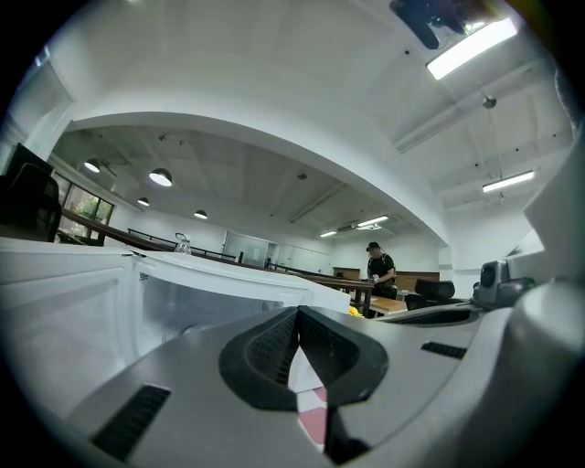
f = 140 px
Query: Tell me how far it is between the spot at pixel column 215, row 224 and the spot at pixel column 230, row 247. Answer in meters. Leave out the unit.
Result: 1.1
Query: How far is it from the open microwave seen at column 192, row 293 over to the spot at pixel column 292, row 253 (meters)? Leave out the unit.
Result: 5.5
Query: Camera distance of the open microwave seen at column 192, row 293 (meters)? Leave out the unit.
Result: 0.4
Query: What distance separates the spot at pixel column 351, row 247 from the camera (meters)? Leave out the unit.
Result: 5.7
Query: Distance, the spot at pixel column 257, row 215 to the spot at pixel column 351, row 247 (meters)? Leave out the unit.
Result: 4.3
